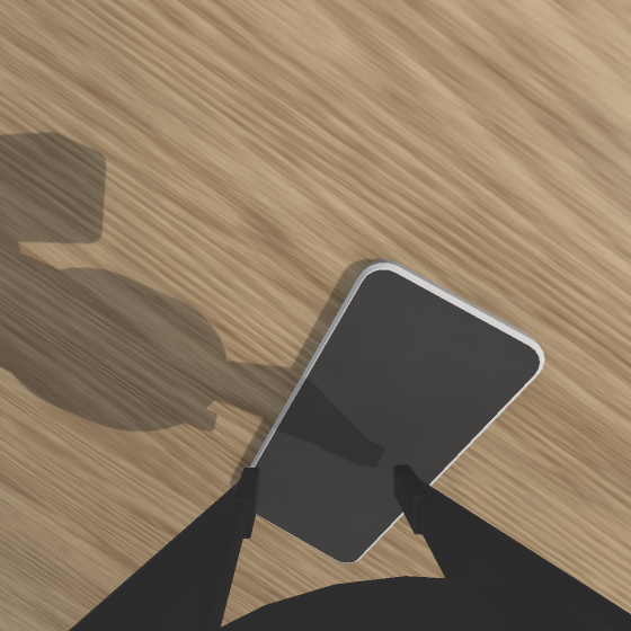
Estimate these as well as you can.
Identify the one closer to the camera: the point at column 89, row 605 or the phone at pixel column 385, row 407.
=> phone at pixel column 385, row 407
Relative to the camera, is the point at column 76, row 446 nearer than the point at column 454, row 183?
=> No.
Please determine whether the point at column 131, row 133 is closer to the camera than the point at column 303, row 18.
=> No.
